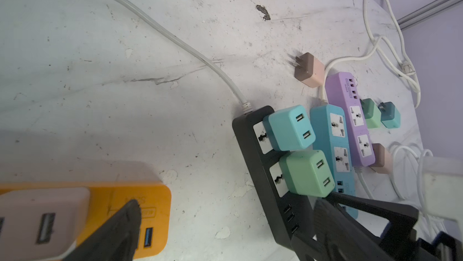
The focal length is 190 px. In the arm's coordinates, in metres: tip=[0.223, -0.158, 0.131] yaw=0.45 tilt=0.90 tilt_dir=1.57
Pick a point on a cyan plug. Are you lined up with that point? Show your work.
Cyan plug: pixel (286, 125)
Spot straight below the gripper: (173, 192)
Offset right in the picture ~ 0.094 m
Offset up in the picture ~ 0.060 m
Picture right, in the arm's axes = (cos(yaw), sin(yaw)) = (cos(0.45), sin(0.45)) = (0.900, 0.435)
Picture up, in the arm's axes = (-sin(yaw), cos(yaw)) = (-0.435, 0.900)
Move = offset right * picture right + offset up * picture up = 0.094 * (0.900, 0.435) + 0.060 * (-0.435, 0.900) = (0.059, 0.095) m
Goal = tip + move = (0.223, -0.158) + (0.059, 0.095) = (0.282, -0.063) m
Distance to move = sqrt(0.059**2 + 0.095**2) = 0.112 m
Lined up (within 0.02 m)? 0.112 >= 0.02, so no
